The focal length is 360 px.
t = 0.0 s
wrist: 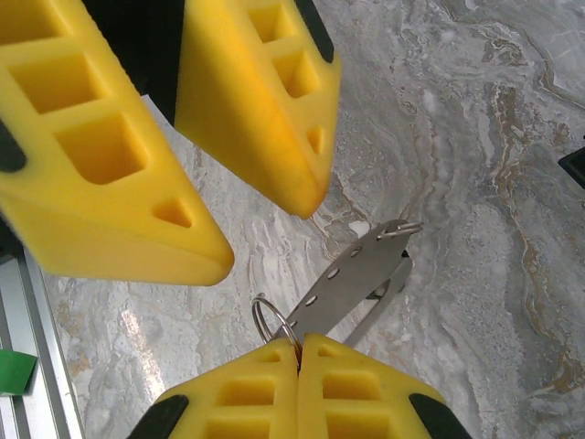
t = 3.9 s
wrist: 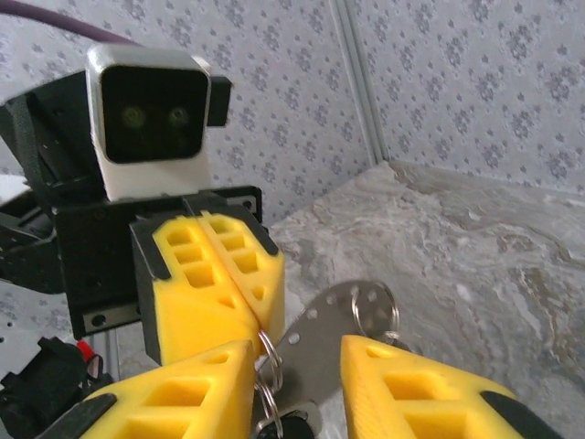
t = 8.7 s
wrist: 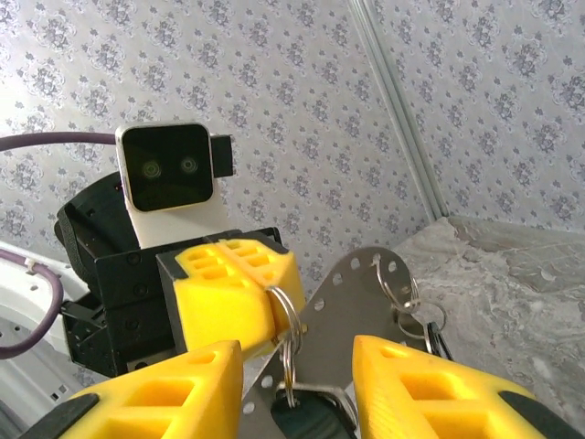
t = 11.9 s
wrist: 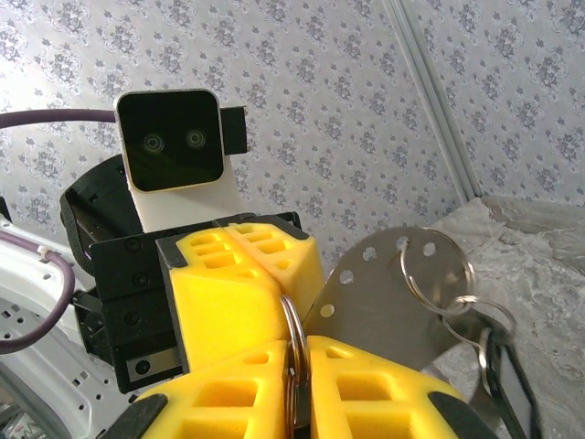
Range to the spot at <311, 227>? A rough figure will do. roughly 31 inches
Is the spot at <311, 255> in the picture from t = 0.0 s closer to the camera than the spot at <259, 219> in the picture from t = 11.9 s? no
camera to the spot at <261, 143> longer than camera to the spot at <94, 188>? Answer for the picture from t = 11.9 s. yes
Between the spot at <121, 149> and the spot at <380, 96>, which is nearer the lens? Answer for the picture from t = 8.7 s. the spot at <121, 149>
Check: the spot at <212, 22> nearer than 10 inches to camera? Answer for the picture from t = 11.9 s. no
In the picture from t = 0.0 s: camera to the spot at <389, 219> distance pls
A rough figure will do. roughly 14 inches
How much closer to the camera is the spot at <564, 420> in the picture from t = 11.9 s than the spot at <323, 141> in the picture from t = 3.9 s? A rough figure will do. 21 inches
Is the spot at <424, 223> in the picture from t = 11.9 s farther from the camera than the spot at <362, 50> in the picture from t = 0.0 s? yes
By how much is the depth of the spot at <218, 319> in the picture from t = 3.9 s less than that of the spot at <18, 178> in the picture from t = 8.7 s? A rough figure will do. 21 inches
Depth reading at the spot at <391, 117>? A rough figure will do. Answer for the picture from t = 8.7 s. roughly 34 inches
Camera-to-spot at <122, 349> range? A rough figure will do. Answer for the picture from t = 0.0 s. roughly 12 inches
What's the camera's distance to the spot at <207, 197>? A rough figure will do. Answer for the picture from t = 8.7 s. roughly 8 inches
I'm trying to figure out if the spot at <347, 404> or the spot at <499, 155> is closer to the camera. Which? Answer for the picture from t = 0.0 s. the spot at <347, 404>
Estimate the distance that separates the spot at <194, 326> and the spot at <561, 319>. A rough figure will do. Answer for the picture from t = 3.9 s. roughly 17 inches
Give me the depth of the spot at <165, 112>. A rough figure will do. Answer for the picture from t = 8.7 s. roughly 28 inches
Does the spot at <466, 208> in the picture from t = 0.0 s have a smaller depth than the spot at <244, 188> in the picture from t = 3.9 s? no
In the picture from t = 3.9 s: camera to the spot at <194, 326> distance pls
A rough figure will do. roughly 5 inches
